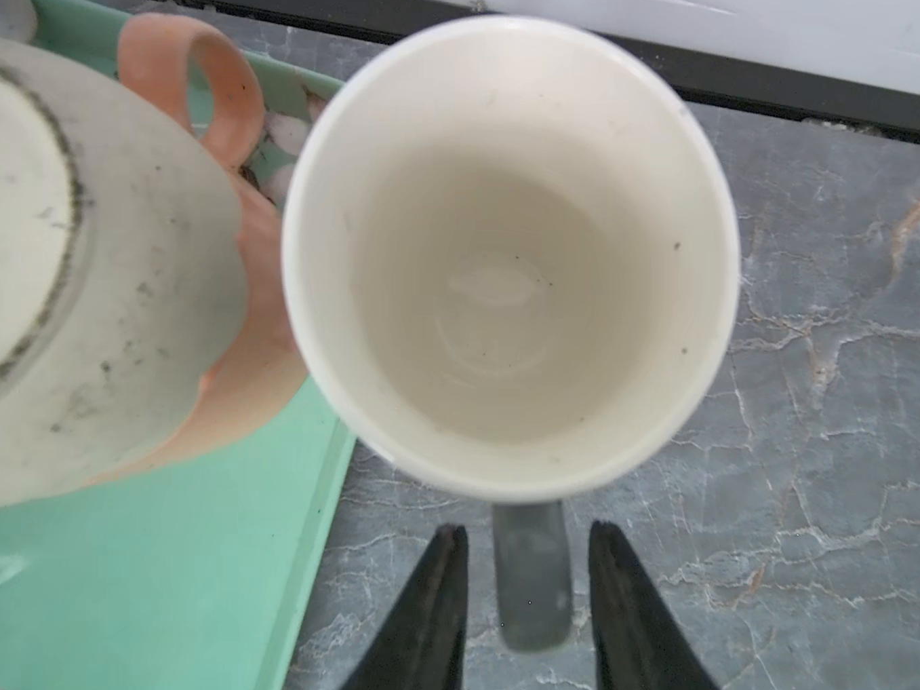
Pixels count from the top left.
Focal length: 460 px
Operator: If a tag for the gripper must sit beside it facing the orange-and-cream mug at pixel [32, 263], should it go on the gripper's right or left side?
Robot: left
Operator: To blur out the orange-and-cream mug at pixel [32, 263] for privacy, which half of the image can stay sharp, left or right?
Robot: right
